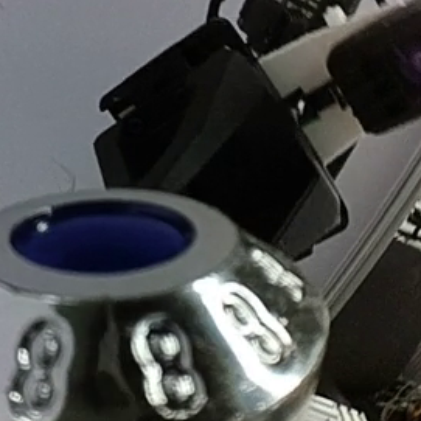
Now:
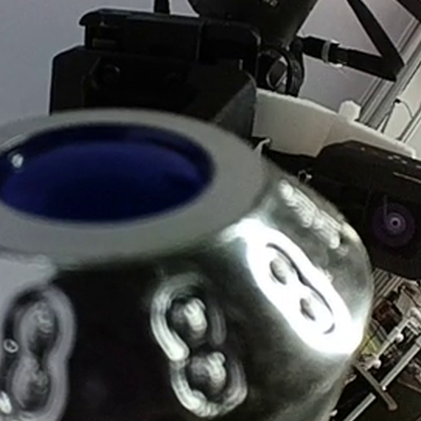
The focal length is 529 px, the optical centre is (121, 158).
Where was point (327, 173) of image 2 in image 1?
moved
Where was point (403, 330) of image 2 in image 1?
out of view
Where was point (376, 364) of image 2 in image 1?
out of view
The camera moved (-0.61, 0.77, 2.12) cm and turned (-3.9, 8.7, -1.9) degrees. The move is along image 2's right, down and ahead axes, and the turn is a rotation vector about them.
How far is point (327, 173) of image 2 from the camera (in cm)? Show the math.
Match in image 1: it moved, so can't triangulate
Depth ≈ 16.8 cm
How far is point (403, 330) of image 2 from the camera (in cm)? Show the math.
Match in image 1: out of view, so can't triangulate
Depth ≈ 196.0 cm
